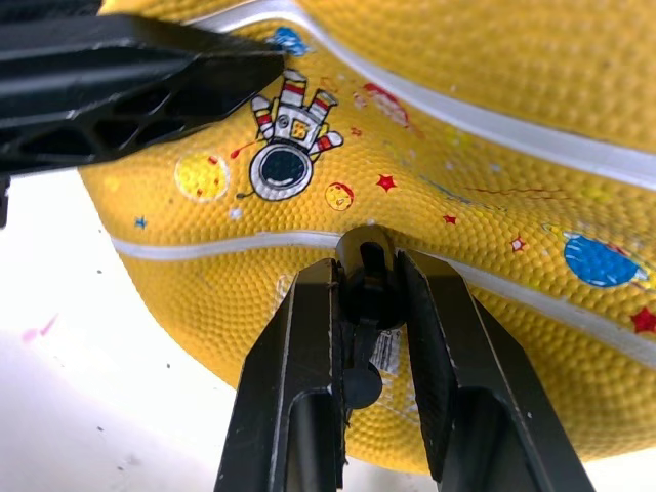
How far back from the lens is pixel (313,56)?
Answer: approx. 79 mm
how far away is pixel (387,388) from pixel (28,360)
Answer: approx. 182 mm
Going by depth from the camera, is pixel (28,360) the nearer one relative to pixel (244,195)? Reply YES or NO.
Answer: NO
